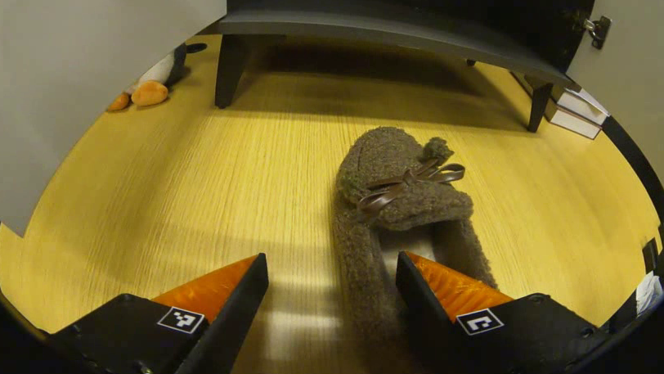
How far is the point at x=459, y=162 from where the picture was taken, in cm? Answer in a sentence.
The distance from the camera to the point at x=459, y=162 is 27.6 cm.
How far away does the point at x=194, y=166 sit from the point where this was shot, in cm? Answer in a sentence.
Looking through the camera, the point at x=194, y=166 is about 23.8 cm away.
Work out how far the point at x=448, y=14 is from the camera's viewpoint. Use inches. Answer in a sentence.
Seen from the camera, the point at x=448, y=14 lies at a depth of 13.6 in.
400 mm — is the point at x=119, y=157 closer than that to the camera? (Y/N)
Y
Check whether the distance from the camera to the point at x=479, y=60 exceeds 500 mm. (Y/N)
N
